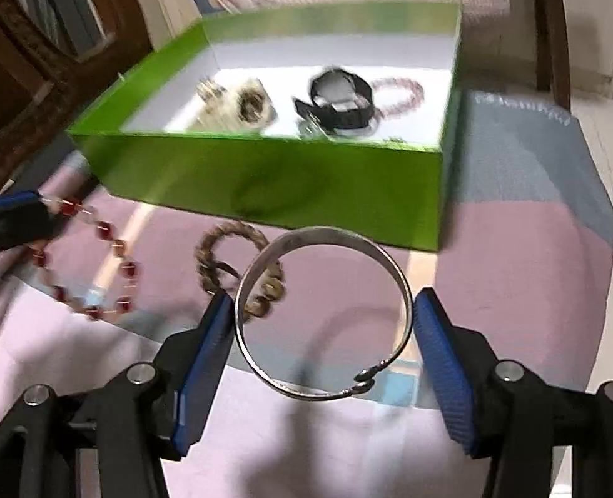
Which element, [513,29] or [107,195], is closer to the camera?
[107,195]

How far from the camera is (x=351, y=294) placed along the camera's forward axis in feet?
0.670

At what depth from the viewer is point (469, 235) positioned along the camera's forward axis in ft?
0.674

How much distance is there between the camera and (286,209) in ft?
0.734

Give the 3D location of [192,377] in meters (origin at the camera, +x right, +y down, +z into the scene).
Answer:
(-0.026, 0.030, 0.083)

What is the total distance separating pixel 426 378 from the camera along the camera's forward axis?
0.552ft

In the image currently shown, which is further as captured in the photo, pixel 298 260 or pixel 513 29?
pixel 513 29

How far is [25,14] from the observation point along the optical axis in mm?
222

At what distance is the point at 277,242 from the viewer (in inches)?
5.52

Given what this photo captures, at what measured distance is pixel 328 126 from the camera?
0.275m

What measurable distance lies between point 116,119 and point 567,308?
1.172 feet

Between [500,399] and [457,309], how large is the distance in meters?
0.121

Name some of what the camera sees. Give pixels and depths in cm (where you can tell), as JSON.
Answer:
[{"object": "pale watch", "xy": [240, 105], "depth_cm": 28.5}, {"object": "silver bangle", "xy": [328, 236]}, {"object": "pink bead bracelet", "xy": [400, 92]}, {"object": "green box", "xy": [271, 185], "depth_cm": 20.9}, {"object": "brown bead bracelet", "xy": [209, 260]}, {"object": "black watch", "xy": [341, 101]}]

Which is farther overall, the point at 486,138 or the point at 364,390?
the point at 486,138

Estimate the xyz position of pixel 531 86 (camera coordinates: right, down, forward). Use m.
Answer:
(0.678, -0.473, 0.936)

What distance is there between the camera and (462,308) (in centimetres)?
18.3

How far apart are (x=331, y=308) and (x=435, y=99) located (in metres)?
0.194
